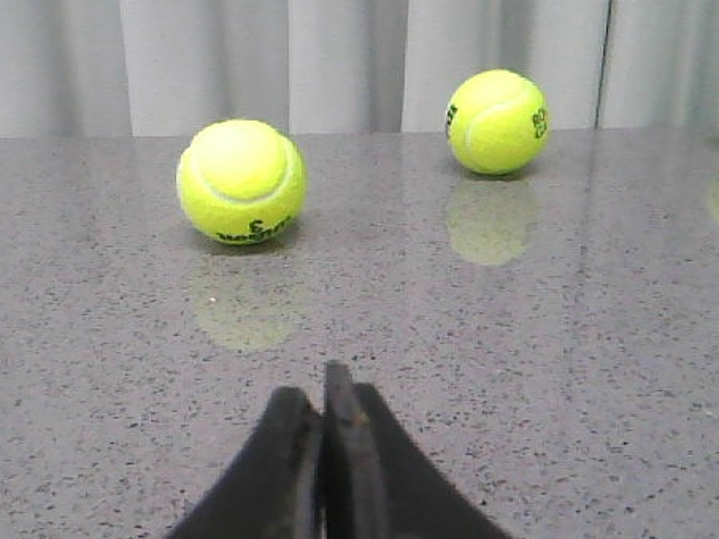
Straight-line distance, point x=311, y=246 to point x=516, y=81? (in inches) No need to be exact. Return JSON. Answer: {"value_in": 7}
Looking at this photo, what's the depth of point x=69, y=495? (in inches) No need to be exact. Return JSON. Answer: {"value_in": 9}
What distance separates point x=165, y=229 from the camera? (in inches) No need to be exact. Return JSON. Answer: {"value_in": 17}
So how far away from us is point x=311, y=246 in this picture? (in inches) No need to be exact. Return JSON. Answer: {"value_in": 16}
How big is the depth gap between point x=594, y=32 and point x=516, y=81? (in inches) No need to be exact. Return JSON. Answer: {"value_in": 5}
From the camera's point of view, how much farther is point x=618, y=29 than point x=389, y=237? (in inches) No need to be exact. Return JSON. Answer: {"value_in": 7}
